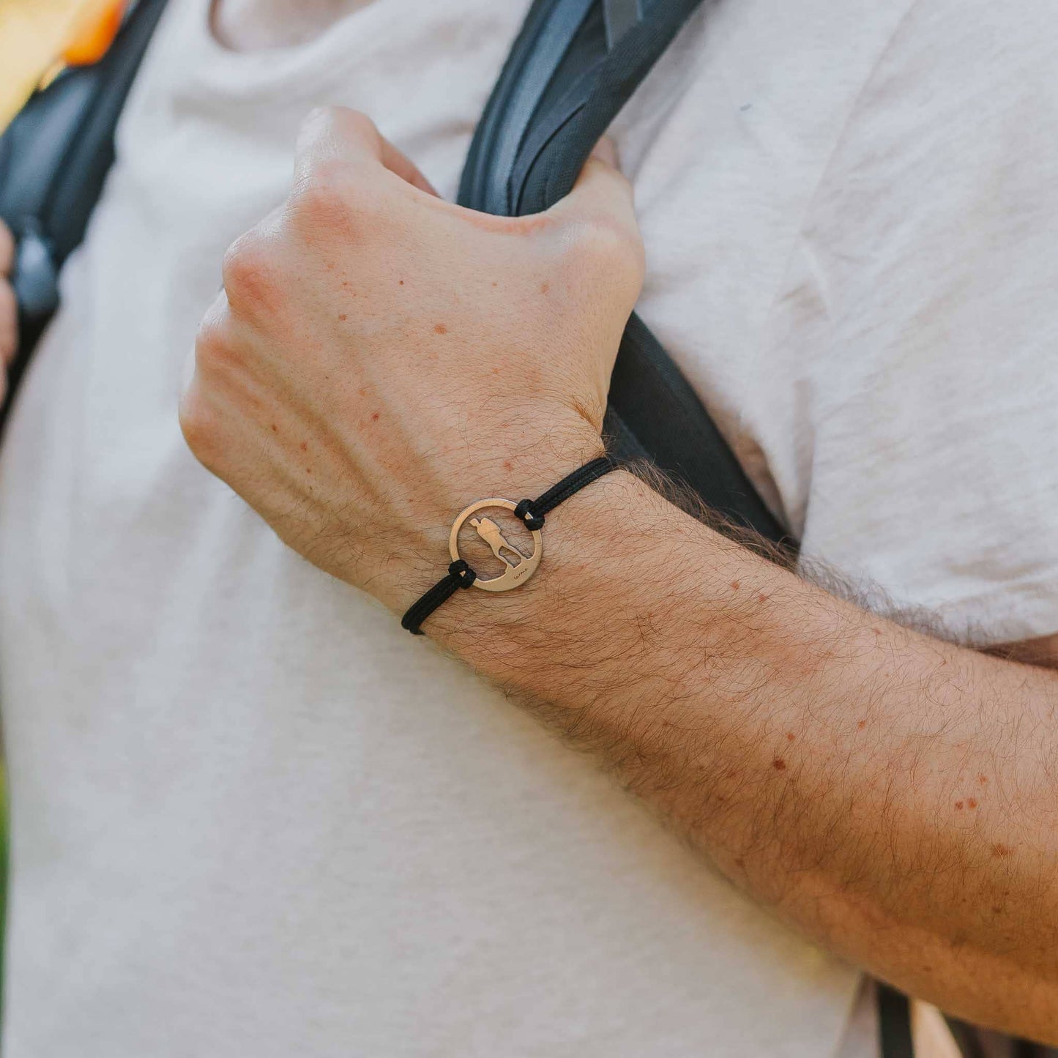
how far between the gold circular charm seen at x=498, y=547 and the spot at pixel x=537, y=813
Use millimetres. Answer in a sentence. They're about 81 mm apart.
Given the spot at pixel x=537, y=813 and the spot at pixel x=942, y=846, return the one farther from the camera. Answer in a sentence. That would be the spot at pixel x=537, y=813.
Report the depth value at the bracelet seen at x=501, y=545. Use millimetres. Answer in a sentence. It's about 303 mm away.
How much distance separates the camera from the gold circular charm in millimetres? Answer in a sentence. It's 303 mm away.
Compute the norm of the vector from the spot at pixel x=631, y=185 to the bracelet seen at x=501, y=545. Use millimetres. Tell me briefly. 106 mm
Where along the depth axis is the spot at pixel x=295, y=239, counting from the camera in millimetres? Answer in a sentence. It's about 321 mm away.
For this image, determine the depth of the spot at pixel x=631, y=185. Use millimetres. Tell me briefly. About 348 mm.
